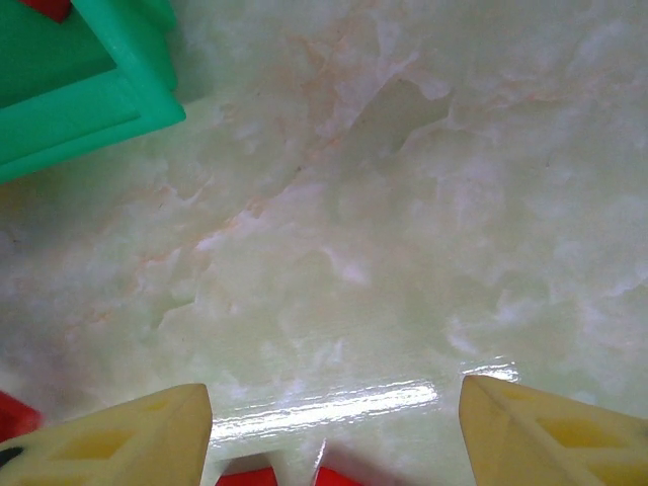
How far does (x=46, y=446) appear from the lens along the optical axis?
0.212 feet

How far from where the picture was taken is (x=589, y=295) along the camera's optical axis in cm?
17.9

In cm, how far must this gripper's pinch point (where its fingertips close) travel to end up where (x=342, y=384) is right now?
11.2

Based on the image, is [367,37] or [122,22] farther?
[367,37]

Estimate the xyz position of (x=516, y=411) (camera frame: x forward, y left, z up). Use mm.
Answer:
(71, -34, -30)

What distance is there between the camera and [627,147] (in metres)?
0.172

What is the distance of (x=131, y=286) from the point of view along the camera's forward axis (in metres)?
0.211

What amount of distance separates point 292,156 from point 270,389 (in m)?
0.120

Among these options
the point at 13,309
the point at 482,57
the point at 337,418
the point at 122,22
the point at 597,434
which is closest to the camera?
the point at 597,434

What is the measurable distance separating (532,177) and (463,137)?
0.036 m

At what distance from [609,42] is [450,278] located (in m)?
0.123

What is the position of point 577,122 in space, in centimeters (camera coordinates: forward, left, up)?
(17.4, -11.2, 5.4)

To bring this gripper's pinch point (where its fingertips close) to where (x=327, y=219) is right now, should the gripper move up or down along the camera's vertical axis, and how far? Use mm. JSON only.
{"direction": "up", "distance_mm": 48}

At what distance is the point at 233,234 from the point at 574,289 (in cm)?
16.5

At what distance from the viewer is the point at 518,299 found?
0.184 meters

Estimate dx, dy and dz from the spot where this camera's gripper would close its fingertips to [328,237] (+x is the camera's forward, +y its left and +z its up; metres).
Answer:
(0.101, 0.001, 0.040)

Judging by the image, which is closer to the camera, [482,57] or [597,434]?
[597,434]

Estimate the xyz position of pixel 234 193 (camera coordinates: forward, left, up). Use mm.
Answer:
(199, 47, 25)

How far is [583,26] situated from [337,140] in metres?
0.117

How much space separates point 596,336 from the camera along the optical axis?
0.180 meters

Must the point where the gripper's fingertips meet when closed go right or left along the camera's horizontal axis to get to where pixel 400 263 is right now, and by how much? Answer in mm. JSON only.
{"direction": "right", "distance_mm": 34}

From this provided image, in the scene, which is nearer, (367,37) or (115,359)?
(367,37)

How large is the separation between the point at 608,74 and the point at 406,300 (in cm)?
13.3

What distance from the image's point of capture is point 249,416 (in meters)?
0.208

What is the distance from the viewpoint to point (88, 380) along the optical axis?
0.723 ft

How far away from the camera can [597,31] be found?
0.169 m

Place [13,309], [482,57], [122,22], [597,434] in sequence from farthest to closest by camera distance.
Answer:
[13,309] → [482,57] → [122,22] → [597,434]
